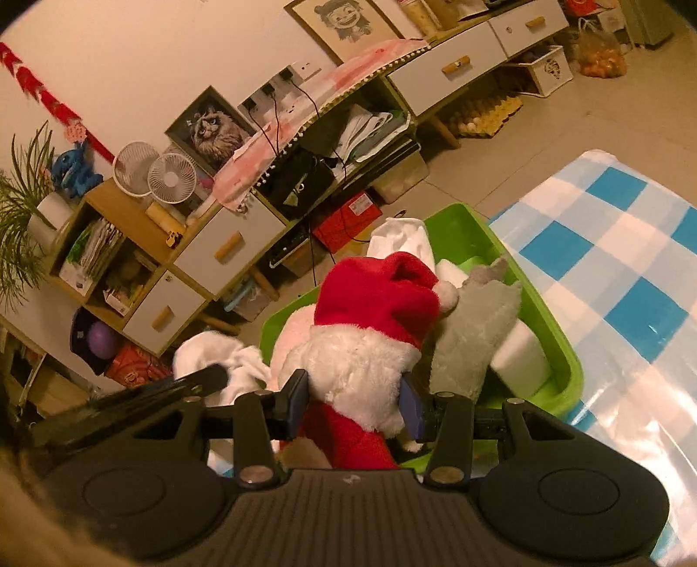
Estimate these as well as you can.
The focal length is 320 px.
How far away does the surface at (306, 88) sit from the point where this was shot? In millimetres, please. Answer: Roughly 929 mm.
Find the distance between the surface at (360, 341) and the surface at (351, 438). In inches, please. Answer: That's roughly 1.6 in.
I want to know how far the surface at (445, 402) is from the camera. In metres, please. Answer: Around 0.096 m.
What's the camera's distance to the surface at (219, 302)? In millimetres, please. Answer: Roughly 1162 mm from the viewpoint.
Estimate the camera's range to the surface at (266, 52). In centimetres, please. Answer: Looks like 88.8 cm.
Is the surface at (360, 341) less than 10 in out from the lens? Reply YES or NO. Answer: YES
